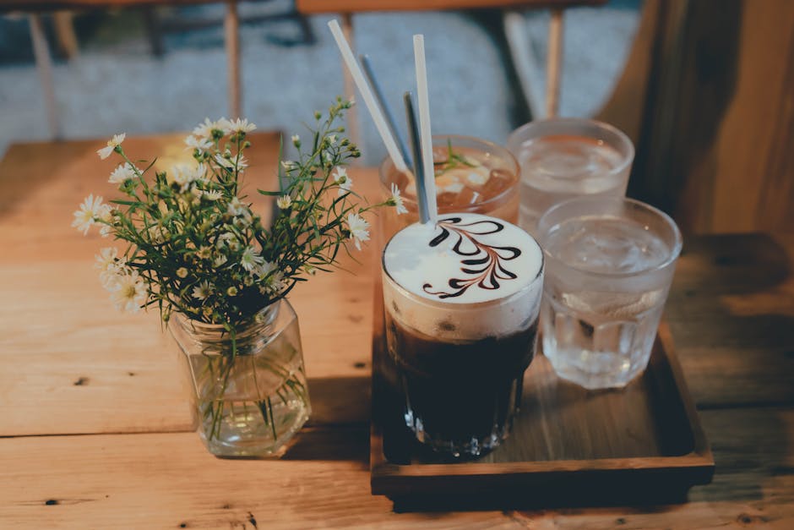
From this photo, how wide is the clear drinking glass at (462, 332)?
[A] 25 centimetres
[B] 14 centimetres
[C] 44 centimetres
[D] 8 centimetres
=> D
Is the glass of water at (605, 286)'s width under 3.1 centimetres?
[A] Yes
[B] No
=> B
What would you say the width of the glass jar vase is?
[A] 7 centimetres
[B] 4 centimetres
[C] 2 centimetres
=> A
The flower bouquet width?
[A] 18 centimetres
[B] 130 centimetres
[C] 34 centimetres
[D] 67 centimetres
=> A
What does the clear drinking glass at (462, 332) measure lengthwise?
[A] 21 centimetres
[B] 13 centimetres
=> B
